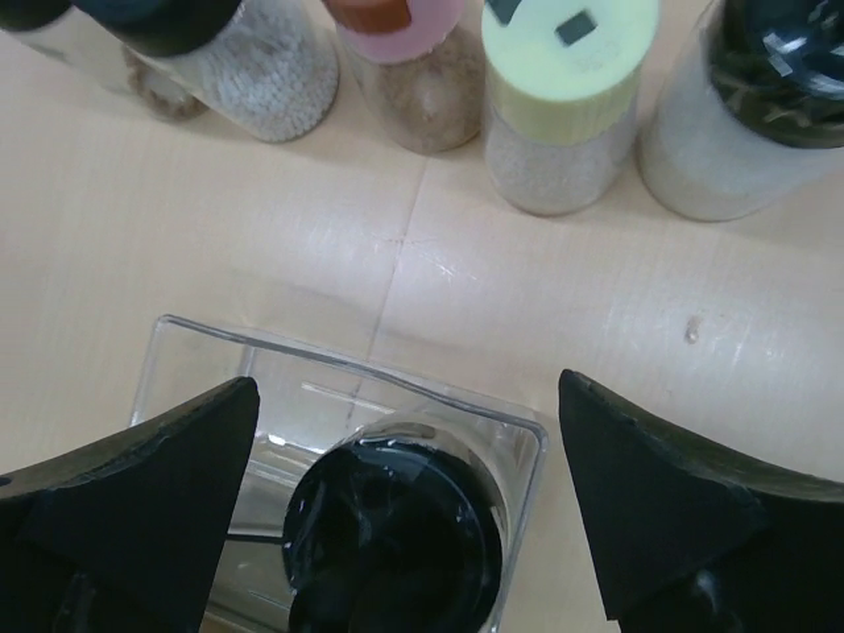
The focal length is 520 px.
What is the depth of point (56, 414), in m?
0.295
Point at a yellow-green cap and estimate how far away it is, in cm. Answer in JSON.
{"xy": [563, 58], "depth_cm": 13.7}
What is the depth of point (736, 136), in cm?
15.2
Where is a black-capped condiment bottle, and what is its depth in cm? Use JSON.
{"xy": [745, 128], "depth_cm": 14.5}
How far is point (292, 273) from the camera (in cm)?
26.7
